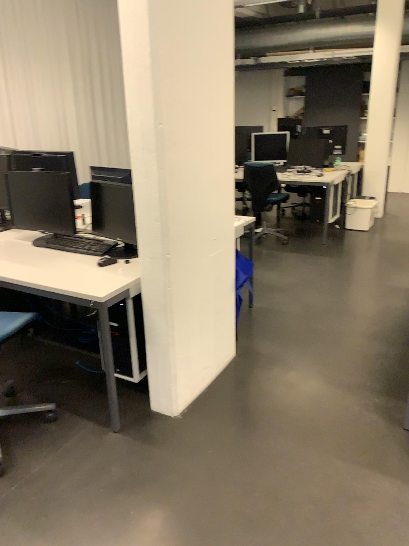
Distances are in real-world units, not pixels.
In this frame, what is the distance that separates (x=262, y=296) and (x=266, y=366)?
110 centimetres

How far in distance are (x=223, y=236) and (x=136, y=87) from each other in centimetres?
95

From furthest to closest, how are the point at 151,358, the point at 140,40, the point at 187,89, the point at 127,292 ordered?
the point at 151,358, the point at 127,292, the point at 187,89, the point at 140,40

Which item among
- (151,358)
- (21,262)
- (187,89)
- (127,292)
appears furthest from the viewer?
(21,262)

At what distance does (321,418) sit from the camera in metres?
2.30

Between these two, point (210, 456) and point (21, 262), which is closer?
point (210, 456)

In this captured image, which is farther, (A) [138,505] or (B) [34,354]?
(B) [34,354]

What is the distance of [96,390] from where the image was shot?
258 cm

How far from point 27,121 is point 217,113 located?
129 inches

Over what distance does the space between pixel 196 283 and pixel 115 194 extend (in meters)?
0.72

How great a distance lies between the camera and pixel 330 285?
397 cm

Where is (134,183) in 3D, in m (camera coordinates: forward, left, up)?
(1.99, 0.31, 0.37)

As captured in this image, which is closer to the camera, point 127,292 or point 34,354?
point 127,292

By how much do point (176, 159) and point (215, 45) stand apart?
606 mm

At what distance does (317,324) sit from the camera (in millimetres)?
3295

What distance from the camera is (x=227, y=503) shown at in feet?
5.92

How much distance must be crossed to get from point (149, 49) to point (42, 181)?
49.5 inches

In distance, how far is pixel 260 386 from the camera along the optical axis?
2.59 meters

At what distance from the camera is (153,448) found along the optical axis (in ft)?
6.95

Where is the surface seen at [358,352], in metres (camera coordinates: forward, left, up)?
(2.90, -0.99, -0.54)

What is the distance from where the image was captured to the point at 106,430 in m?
2.23

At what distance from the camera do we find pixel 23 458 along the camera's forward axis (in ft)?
6.78

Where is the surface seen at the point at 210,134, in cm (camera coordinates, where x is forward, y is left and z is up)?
(223, -4, 65)
